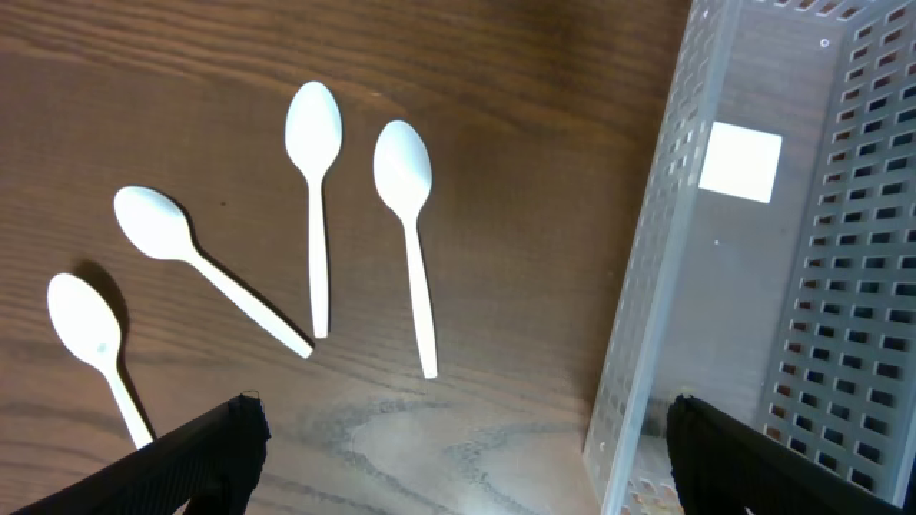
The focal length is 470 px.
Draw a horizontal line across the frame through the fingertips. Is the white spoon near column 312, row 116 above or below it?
above
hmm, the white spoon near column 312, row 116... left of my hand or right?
left
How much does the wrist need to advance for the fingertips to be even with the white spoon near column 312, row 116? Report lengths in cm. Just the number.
24.3
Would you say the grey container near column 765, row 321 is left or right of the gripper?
right
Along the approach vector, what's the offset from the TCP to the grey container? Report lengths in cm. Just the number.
18.1
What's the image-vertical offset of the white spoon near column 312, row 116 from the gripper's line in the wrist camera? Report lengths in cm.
up: 2.2
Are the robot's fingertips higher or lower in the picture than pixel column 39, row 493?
higher
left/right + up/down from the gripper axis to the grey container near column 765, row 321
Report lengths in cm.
right: 19.7, down: 9.6
